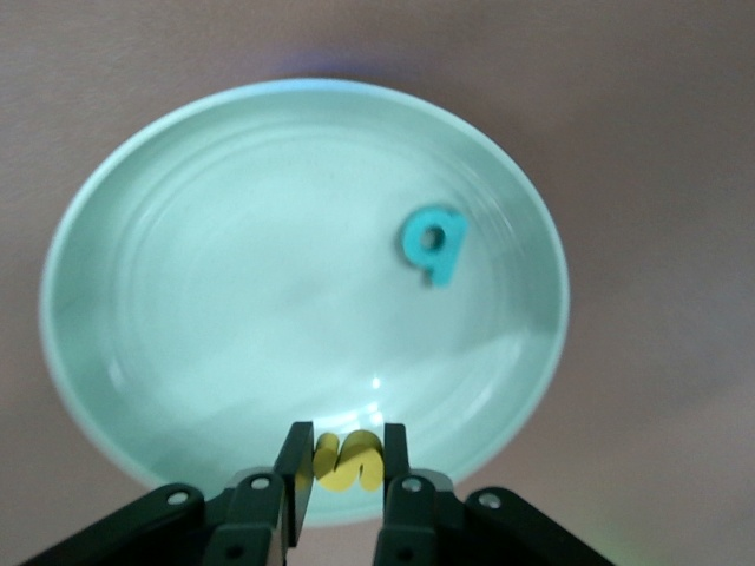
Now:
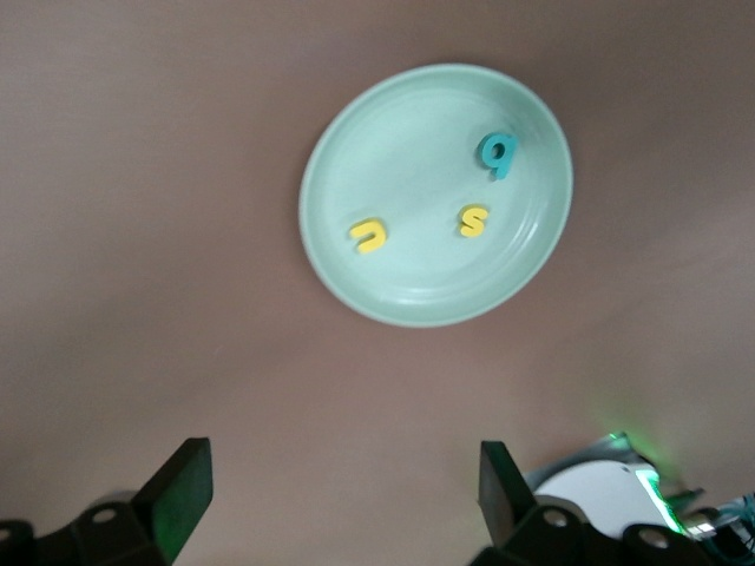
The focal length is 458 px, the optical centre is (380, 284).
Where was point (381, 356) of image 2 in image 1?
hidden
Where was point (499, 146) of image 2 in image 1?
[436, 231]
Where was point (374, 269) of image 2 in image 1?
[227, 426]
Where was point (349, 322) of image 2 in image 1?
hidden
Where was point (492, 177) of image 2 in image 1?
[426, 282]
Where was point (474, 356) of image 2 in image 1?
hidden
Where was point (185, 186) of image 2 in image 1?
out of view
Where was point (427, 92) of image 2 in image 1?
[291, 130]
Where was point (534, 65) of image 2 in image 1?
[498, 88]
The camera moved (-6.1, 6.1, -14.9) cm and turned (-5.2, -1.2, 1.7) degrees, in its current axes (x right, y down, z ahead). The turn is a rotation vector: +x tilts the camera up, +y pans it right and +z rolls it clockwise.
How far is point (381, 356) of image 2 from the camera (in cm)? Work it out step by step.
In image 1: hidden, so can't triangulate
Depth by eye ≈ 42.5 cm
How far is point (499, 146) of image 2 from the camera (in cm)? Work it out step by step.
In image 1: (436, 231)
Lens distortion: small
Corrected for the turn = (436, 231) rotated by (5.2, 1.2, -1.7) degrees = (444, 186)
Parallax in x = 444 - 499 = -55 px
Pixels from centre = 444 - 380 = 64 px
Depth = (focal length × move right - pixels from centre × move ahead) / parallax = (458 × (-6.1) - 64 × (-14.9)) / (-55) = (-2793.8 - (-953.6)) / (-55) = -1840.2 / (-55) = 33.5 cm
